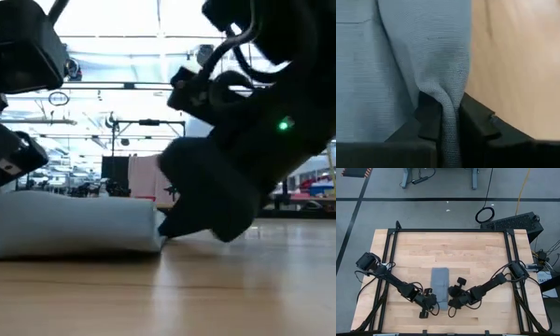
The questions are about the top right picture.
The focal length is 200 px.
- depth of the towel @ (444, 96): 93 millimeters
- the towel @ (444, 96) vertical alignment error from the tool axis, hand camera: up 11 millimeters
